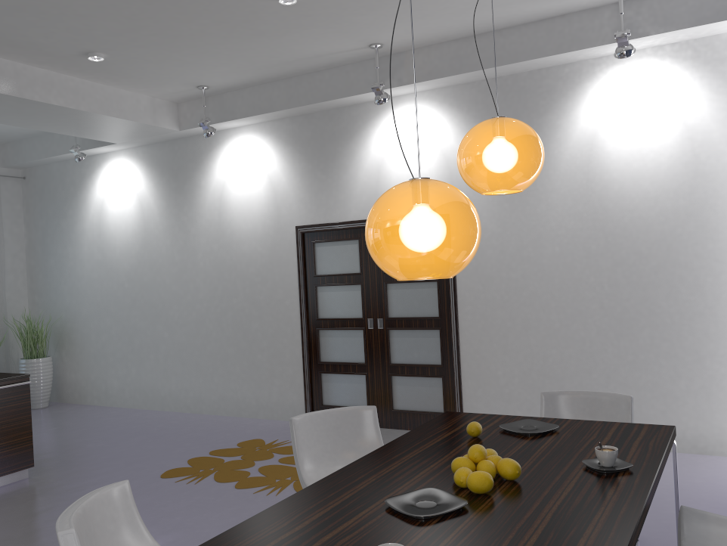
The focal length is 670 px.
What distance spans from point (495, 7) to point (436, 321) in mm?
2761

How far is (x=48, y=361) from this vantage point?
28.5 ft

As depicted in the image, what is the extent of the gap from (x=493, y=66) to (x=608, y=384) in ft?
9.20

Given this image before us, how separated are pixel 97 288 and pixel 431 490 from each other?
7267 mm

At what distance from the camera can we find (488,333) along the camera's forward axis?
6.01m

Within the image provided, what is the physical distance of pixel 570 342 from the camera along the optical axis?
18.6 feet

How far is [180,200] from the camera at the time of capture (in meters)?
7.81

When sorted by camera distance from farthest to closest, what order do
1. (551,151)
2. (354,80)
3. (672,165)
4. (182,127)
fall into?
(182,127), (354,80), (551,151), (672,165)

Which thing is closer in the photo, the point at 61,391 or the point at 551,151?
the point at 551,151

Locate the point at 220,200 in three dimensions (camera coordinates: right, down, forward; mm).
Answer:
(-1606, -818, 7517)

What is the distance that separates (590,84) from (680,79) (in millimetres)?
673

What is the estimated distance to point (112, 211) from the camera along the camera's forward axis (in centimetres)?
840

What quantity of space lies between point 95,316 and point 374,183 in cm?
434

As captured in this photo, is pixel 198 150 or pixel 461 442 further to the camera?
pixel 198 150

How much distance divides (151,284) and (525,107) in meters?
4.84

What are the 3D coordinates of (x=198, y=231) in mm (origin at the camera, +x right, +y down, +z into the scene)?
(-1895, -481, 7693)

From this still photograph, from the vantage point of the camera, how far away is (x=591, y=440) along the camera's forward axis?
9.45 ft

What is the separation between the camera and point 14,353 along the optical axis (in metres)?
9.08

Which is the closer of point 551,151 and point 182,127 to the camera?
point 551,151

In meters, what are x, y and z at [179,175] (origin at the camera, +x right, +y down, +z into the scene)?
(-2.14, -1.14, 7.81)

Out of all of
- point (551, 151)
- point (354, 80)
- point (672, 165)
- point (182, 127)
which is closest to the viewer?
point (672, 165)

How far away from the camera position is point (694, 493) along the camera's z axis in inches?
172

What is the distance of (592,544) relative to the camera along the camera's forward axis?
72.3 inches
